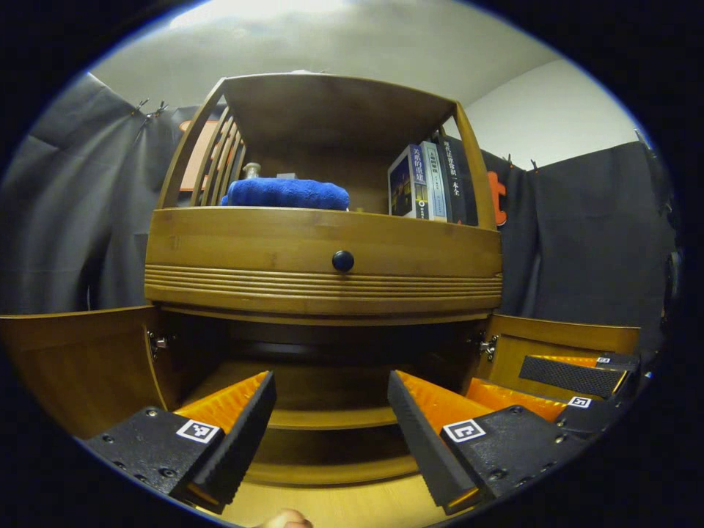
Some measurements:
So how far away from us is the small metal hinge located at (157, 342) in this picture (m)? Close to 0.22 metres.
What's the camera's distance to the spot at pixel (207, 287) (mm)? Roughly 248 millimetres from the viewpoint.
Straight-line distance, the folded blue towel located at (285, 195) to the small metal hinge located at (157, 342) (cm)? ~30 centimetres
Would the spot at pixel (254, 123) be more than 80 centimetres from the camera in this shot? No.
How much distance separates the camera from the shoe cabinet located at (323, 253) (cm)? The camera is 28 centimetres from the shoe cabinet located at (323, 253).
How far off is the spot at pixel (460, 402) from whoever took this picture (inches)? Looks like 3 inches.
